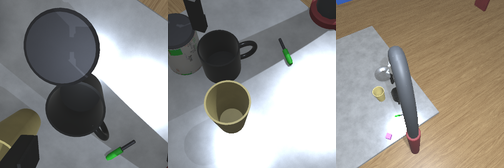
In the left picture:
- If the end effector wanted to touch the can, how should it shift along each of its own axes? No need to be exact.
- 36mm left, 70mm up, 53mm forward.
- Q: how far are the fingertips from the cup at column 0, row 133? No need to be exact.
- Approximately 142mm.
